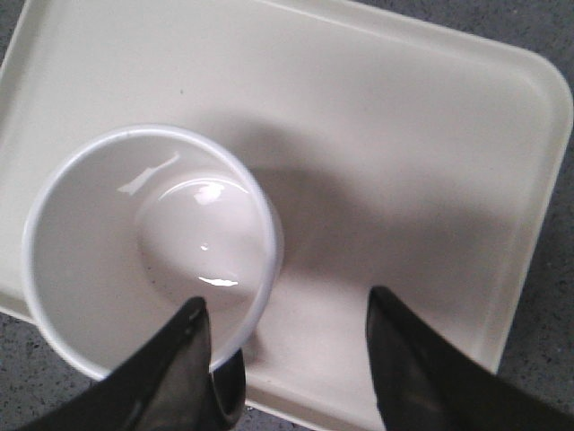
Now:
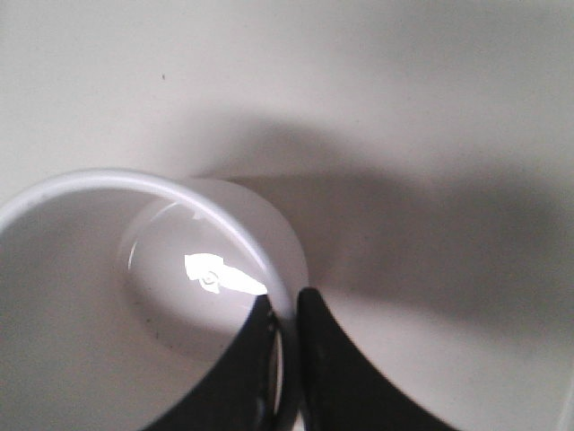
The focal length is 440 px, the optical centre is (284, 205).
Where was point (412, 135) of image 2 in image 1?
[365, 153]
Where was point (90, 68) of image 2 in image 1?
[122, 74]
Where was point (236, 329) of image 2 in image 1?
[213, 290]
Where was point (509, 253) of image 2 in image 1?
[430, 249]
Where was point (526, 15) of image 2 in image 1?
[453, 76]
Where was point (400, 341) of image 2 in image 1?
[342, 312]
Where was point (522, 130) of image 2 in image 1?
[445, 158]
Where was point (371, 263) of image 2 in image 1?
[326, 248]
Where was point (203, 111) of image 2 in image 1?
[208, 117]
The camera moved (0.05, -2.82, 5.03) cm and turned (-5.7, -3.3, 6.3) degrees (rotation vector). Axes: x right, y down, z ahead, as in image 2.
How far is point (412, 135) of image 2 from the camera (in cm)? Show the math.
Match in image 1: (365, 153)
Lens distortion: small
Without the rotation = (365, 153) rotated by (5.7, 3.3, -6.3) degrees = (384, 97)
Disparity in y = 97 - 135 = -38 px
Pixels from centre = 97 - 205 = -108 px
Depth = (focal length * move down - pixels from centre * move ahead) / disparity = (440 * (-2.82) - (-108) * 5.03) / (-38) = (-1240.8 - (-543.24)) / (-38) = -697.56 / (-38) = 18.4 cm
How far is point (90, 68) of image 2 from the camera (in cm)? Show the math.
Match in image 1: (122, 74)
Lens distortion: small
Without the rotation = (122, 74) rotated by (5.7, 3.3, -6.3) degrees = (130, 46)
Disparity in x = 130 - 90 = 40 px
Pixels from centre = 130 - 284 = -154 px
Depth = (focal length * move right - pixels from centre * move ahead) / disparity = (440 * 0.05 - (-154) * 5.03) / 40 = (22 - (-774.62)) / 40 = 796.62 / 40 = 19.9 cm
